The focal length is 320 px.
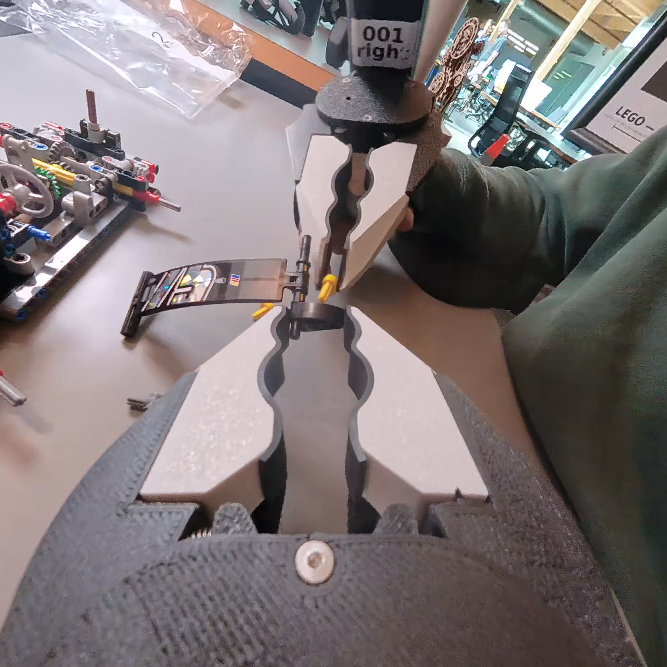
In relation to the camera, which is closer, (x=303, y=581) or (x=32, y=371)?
(x=303, y=581)

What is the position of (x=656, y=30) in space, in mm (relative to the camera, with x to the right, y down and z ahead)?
(464, -435, 503)

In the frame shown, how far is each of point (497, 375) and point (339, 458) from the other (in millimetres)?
184

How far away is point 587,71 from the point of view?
183.09 inches

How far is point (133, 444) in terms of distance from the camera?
70mm

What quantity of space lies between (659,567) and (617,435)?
2.79 inches

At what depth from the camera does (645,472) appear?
200mm

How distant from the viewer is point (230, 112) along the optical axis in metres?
0.434

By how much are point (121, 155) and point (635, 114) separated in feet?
2.349

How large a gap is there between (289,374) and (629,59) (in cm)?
72.5

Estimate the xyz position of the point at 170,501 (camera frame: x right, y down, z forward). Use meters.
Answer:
(-0.032, 0.033, 0.061)

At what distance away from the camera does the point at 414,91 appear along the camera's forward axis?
0.688 feet

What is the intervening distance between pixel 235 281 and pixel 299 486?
105 millimetres

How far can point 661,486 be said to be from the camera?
0.633 ft

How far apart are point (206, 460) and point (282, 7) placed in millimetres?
851

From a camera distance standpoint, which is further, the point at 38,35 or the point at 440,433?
the point at 38,35

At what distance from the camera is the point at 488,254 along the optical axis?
0.345 m

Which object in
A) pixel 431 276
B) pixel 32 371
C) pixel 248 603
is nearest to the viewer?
pixel 248 603

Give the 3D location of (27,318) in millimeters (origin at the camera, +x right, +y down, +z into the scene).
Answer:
(-153, -7, 155)

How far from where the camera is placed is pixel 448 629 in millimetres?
43

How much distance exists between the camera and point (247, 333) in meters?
0.111

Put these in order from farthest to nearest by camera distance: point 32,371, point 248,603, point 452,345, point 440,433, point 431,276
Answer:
point 431,276 → point 452,345 → point 32,371 → point 440,433 → point 248,603

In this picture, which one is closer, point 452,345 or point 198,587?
point 198,587
